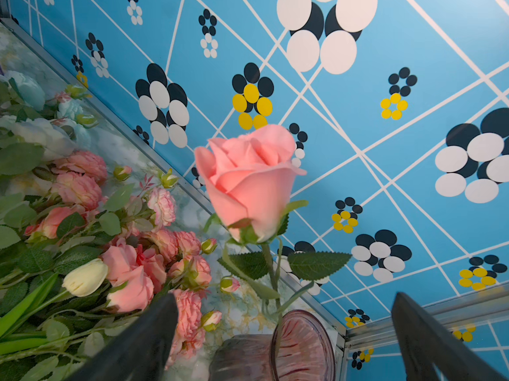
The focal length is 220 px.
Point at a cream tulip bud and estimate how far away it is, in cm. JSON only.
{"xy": [83, 280], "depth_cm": 28.4}
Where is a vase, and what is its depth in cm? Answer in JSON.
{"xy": [245, 360], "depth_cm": 32.0}
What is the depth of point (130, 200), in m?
0.37
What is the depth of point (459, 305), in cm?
44.6
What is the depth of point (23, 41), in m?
0.53
